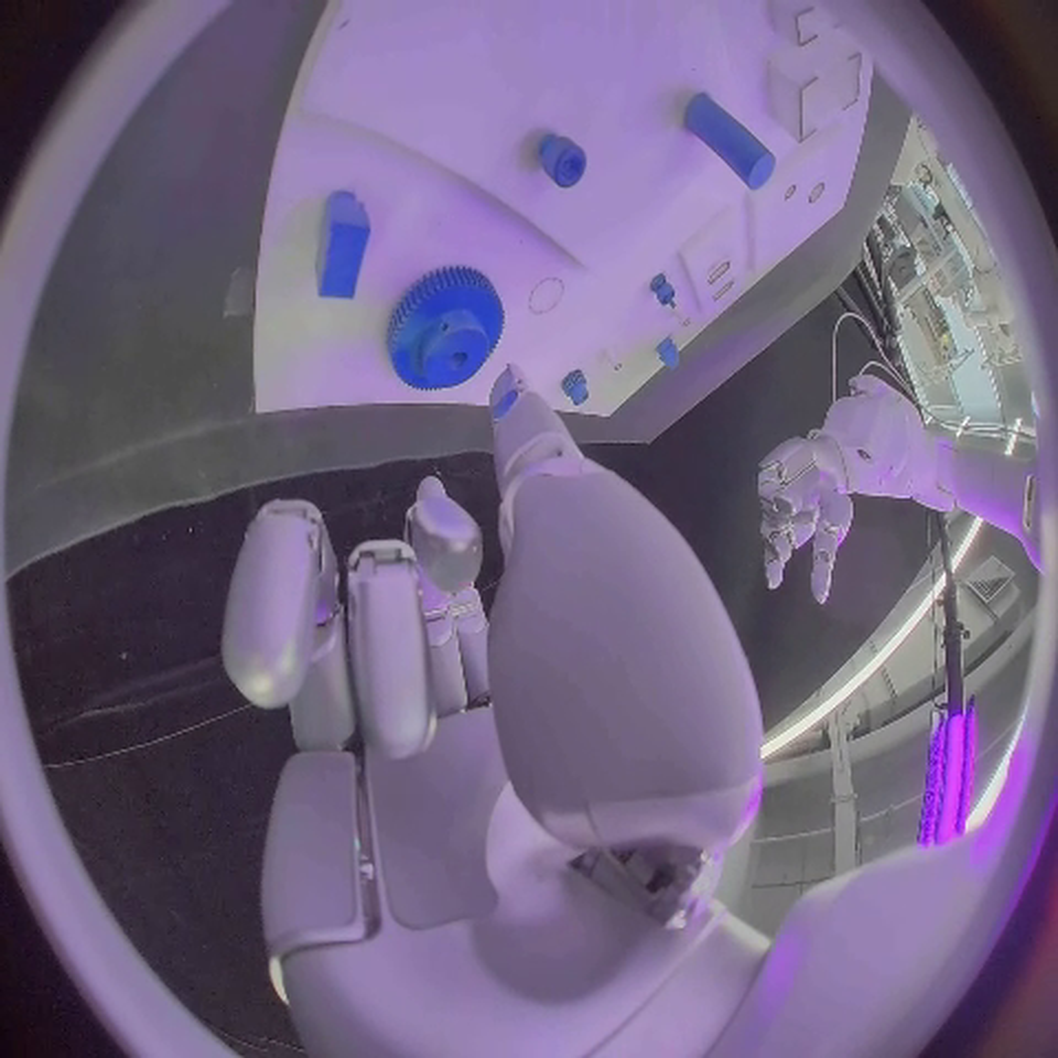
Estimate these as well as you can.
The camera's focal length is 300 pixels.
Flicking between left and right images of a stereo camera here, which would appear to jump more: the gear or the blue block located at 340,245? Answer: the blue block
Suppose the blue block located at 340,245 gets flicked horizontally so it leaves the picture as soon as possible. Does it go left or right? Answer: left
